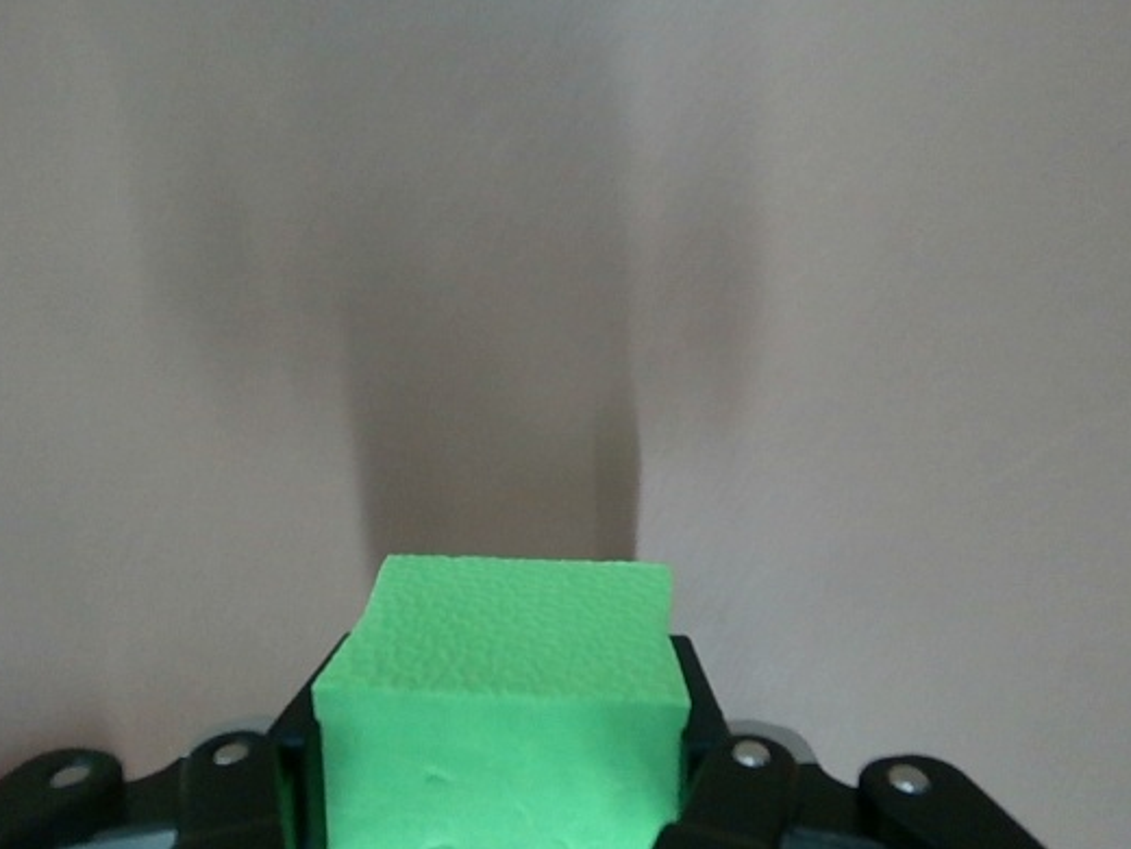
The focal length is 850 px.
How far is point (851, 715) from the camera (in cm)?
21.8
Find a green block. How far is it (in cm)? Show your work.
Location: (501, 706)
Edges: (320, 727), (679, 731)
Size in the image = √((679 − 320)² + (731 − 727)²) = 359 px
True size ≈ 5.4 cm
Depth = focal length × true size ÷ size in the image = 850 × 5.4 ÷ 359 = 12.8 cm
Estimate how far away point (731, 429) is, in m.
0.20
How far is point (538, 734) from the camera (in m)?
0.13
